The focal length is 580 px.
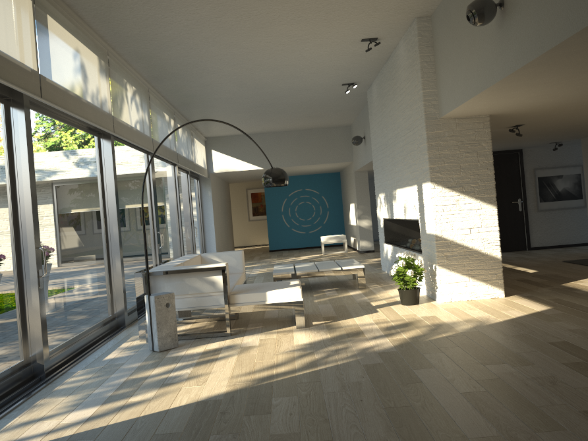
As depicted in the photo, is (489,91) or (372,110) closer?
(489,91)

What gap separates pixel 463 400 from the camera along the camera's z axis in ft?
10.3

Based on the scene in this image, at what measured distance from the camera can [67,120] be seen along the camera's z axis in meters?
5.31

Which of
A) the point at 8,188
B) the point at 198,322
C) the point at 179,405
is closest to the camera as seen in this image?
the point at 179,405

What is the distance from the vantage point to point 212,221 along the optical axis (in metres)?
13.9

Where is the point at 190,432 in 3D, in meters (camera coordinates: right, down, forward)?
(-0.53, 1.08, 3.00)

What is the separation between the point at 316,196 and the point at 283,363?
13.3 m

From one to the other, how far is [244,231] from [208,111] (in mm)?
10861

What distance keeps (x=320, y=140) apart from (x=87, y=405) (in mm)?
10927

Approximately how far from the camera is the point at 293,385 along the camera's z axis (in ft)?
12.1

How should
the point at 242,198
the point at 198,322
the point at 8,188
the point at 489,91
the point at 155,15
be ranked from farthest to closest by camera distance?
the point at 242,198 > the point at 198,322 > the point at 155,15 > the point at 489,91 > the point at 8,188

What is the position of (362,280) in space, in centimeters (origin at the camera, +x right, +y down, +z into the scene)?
(91, 80, 779)

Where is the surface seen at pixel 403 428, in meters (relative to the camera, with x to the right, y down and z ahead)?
(0.52, 1.00, 2.83)

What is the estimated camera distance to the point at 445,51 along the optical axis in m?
5.80

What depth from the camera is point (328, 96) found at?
1012 cm

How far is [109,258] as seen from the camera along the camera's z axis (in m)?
6.23

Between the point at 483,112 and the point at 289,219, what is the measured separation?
11.6 metres

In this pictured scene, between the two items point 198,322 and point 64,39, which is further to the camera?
point 198,322

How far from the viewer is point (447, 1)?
5573mm

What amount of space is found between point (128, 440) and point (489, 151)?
476cm

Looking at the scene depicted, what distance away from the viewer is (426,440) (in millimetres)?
2670

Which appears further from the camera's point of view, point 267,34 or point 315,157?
point 315,157

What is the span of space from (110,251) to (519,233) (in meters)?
8.08
